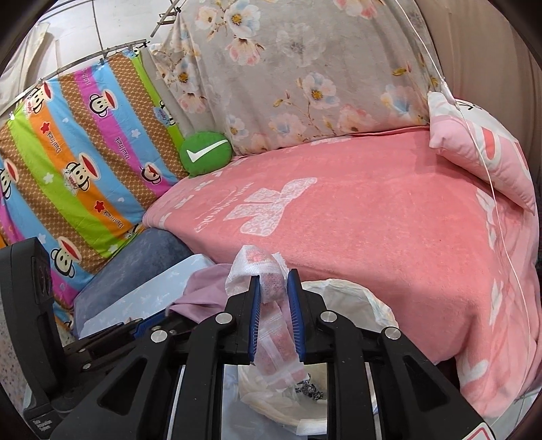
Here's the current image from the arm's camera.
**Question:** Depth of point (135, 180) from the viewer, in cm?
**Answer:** I'd say 102.4cm.

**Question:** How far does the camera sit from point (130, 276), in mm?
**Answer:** Roughly 744mm.

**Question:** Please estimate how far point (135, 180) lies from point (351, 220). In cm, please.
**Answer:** Best guess: 117.6cm.

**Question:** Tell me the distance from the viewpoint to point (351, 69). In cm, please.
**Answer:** I'd say 58.6cm.

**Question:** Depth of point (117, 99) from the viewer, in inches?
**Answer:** Its depth is about 32.2in.

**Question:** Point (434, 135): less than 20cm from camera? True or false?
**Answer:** False.

